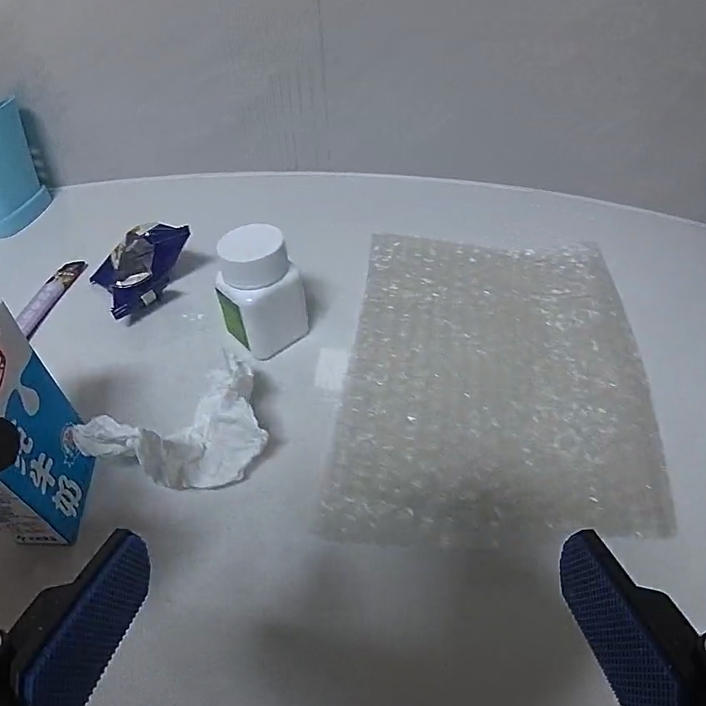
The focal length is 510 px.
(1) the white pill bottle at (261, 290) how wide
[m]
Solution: Somewhere near 0.047 metres.
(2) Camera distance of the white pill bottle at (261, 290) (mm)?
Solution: Somewhere near 263 millimetres.
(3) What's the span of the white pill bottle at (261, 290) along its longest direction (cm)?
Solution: Looks like 7.6 centimetres.
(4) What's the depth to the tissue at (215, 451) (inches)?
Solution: 9.6 inches or so.
